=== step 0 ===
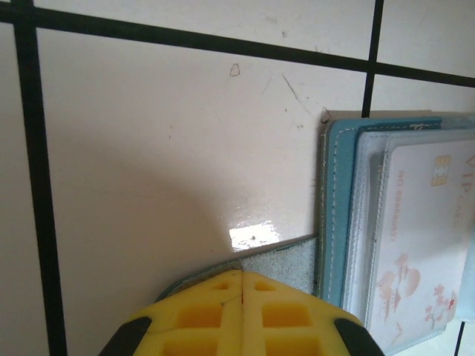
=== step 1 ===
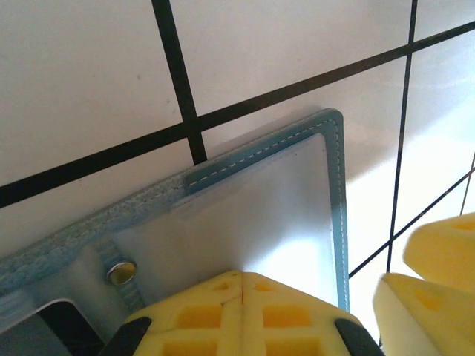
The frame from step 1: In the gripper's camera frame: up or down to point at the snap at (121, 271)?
Shift up.
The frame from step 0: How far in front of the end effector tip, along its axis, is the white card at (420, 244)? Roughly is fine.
Looks like 2 cm.
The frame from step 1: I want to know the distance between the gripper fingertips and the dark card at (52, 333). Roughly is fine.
Around 5 cm to the dark card at (52, 333).
